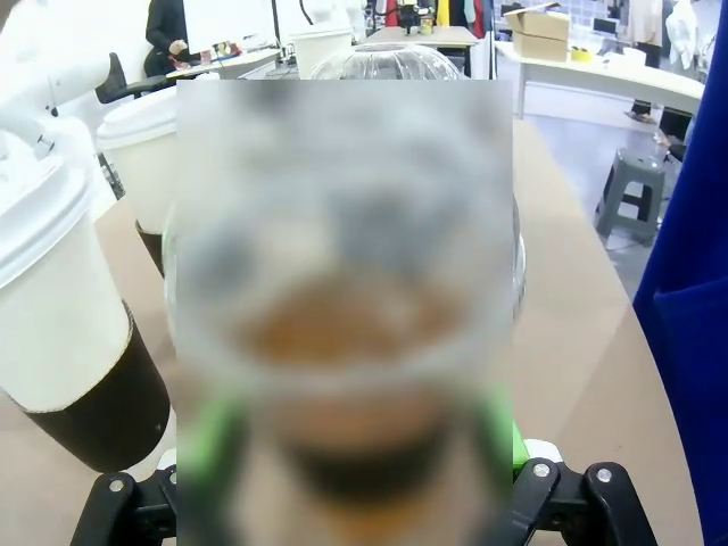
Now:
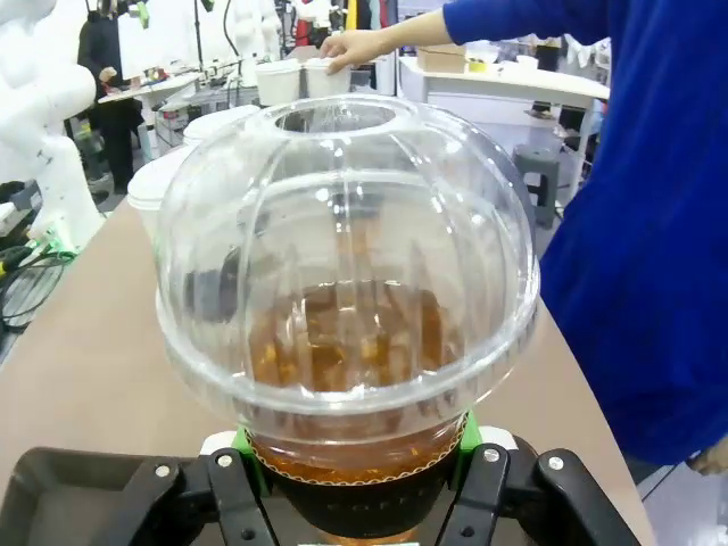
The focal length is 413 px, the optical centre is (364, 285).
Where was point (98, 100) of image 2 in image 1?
[166, 75]
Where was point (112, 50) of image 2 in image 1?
[180, 23]
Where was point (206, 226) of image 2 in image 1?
moved
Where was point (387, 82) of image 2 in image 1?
[481, 69]
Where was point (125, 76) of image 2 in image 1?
[192, 50]
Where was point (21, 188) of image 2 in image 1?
hidden
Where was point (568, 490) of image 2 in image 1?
on the gripper
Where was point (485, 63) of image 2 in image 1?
[588, 52]
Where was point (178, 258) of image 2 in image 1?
moved
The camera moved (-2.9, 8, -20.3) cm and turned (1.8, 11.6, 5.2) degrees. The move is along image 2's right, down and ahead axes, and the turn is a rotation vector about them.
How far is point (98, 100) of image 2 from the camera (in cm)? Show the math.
In image 1: (166, 75)
Lens distortion: too large to triangulate
Estimated depth ≈ 195.3 cm
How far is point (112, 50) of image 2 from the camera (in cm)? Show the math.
In image 1: (180, 23)
Lens distortion: too large to triangulate
Estimated depth ≈ 198.0 cm
